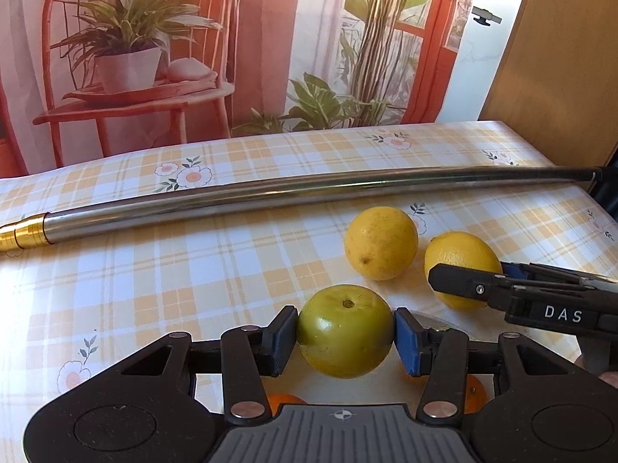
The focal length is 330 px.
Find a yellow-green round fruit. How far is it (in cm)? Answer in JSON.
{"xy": [345, 330], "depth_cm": 12.5}
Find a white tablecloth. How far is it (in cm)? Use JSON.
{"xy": [131, 289], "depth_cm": 21.1}
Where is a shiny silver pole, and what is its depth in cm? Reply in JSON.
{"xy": [305, 191], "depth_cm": 28.9}
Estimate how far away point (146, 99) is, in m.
0.523
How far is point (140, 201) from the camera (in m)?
0.240
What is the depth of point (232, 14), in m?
0.471
